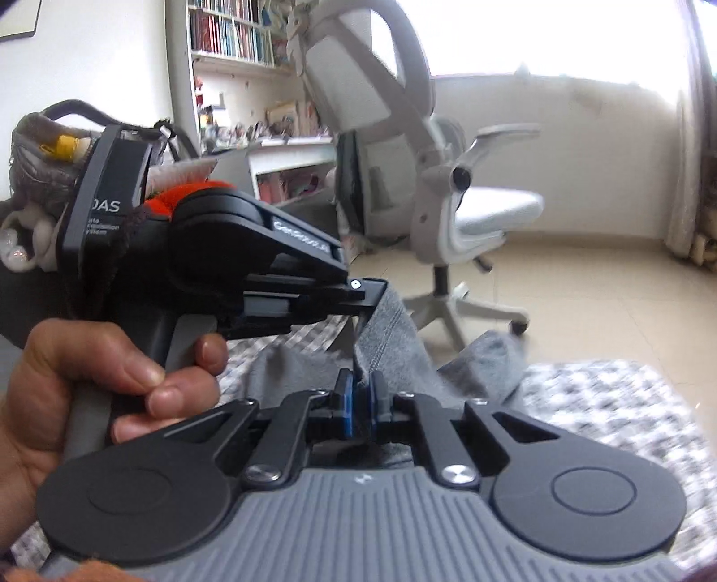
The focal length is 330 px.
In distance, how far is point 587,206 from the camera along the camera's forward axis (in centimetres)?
166.6

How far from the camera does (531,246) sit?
6.131 feet

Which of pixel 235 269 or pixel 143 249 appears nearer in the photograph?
pixel 143 249

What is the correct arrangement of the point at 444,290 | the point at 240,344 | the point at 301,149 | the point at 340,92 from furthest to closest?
the point at 301,149 > the point at 444,290 > the point at 340,92 > the point at 240,344

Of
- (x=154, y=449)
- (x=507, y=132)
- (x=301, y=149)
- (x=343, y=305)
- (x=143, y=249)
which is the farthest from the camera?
(x=301, y=149)

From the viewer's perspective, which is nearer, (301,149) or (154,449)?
(154,449)

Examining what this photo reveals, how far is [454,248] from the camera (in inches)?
26.88

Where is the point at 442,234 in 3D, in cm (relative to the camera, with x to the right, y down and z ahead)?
(16.7, -12.9, 65.6)

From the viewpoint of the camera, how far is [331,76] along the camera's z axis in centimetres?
67.1

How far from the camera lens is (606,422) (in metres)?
0.21

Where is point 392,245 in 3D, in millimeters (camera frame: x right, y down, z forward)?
(78, -128, 801)

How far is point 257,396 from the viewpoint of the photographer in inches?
12.35

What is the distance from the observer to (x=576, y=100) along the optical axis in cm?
142.2

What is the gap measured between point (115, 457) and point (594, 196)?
7.454 feet

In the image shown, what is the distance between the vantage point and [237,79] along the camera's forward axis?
1528mm

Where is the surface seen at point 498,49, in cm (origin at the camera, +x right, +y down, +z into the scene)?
(84.5, -152.2, 148.1)

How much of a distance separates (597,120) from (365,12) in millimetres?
1759

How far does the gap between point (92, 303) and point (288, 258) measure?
3.72 inches

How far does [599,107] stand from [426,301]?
67.64 inches

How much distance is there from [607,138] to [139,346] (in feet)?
7.50

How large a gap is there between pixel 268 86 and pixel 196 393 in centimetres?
222.6

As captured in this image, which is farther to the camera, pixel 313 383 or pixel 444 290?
pixel 444 290

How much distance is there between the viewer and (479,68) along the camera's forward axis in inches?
62.51
